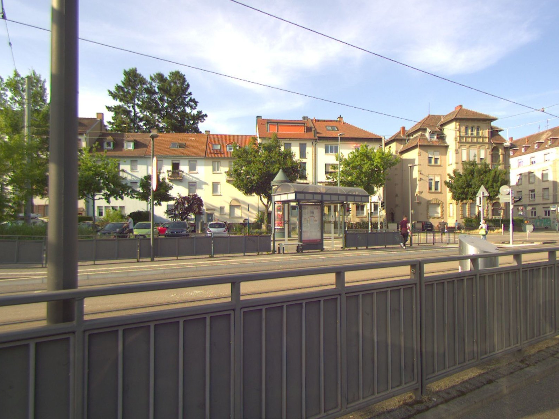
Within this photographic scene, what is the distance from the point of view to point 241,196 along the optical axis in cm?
4852

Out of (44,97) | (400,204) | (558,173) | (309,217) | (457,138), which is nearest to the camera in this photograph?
(44,97)

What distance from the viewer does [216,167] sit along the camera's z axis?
48551mm

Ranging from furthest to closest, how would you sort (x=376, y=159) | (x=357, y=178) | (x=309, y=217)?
(x=357, y=178) > (x=376, y=159) > (x=309, y=217)

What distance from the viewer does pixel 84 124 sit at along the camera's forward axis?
47.4m

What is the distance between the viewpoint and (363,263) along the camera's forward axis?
39.0 feet

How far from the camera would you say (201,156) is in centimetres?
4793

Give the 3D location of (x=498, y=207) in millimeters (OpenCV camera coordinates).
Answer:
(27455, -167, 43701)

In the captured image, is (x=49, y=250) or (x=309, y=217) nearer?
(x=49, y=250)

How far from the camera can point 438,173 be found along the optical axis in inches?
2061

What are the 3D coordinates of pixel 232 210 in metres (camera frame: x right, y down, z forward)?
(-6.67, 0.09, 48.49)

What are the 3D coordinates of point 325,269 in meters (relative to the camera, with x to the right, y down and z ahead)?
(1.40, 1.77, 10.63)

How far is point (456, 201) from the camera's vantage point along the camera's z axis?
50461 millimetres

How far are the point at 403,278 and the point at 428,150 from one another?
48.4 metres

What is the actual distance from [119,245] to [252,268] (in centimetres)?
506

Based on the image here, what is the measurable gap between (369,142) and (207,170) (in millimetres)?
23907

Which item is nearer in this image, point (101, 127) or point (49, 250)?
point (49, 250)

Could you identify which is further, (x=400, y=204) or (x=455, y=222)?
(x=400, y=204)

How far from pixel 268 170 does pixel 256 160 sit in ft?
5.90

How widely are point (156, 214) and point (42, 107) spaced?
4831cm

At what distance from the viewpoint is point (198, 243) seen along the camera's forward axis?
13715mm

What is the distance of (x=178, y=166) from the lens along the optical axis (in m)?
47.4

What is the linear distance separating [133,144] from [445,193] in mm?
46062
